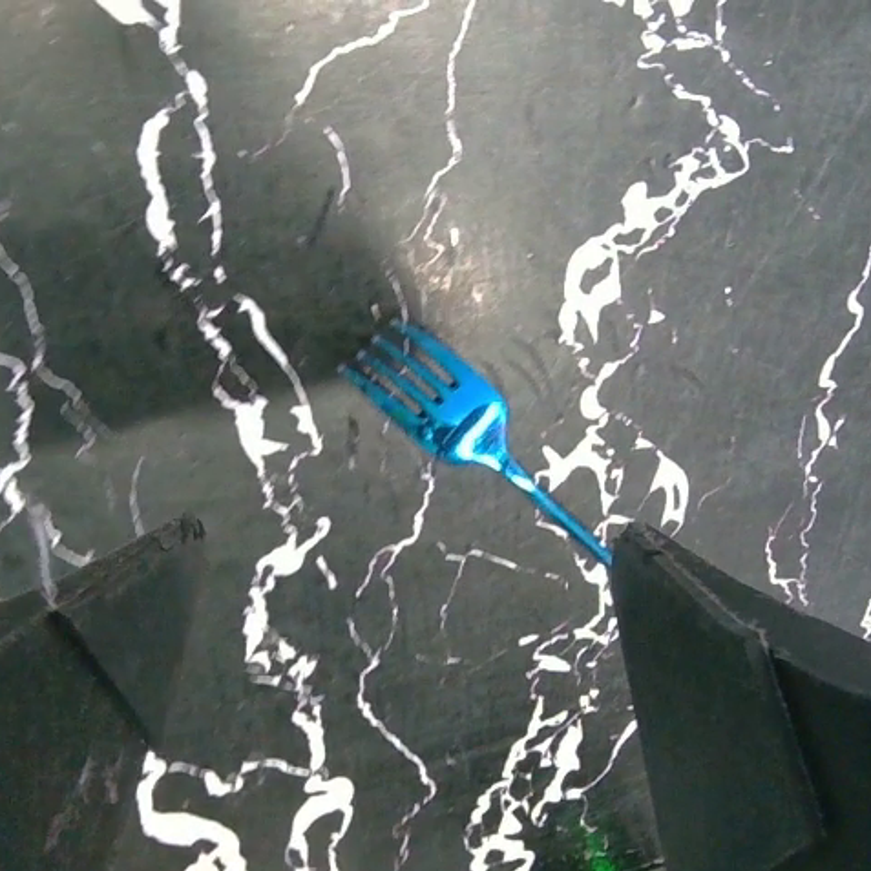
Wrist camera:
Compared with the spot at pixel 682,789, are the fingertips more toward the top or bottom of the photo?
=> top
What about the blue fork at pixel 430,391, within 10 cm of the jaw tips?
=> yep
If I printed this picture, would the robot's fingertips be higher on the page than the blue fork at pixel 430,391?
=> nope
